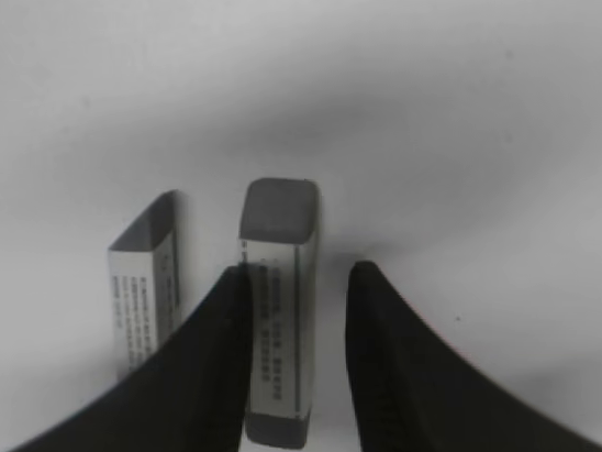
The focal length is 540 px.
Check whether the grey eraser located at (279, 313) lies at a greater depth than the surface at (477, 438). Yep.
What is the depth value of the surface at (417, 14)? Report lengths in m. 0.107 meters.
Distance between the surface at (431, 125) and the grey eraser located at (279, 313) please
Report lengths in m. 0.053 meters.
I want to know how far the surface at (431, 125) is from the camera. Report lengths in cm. 11.5 centimeters.
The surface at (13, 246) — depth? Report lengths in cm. 13.2 centimeters.
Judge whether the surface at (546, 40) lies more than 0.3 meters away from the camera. Nope.
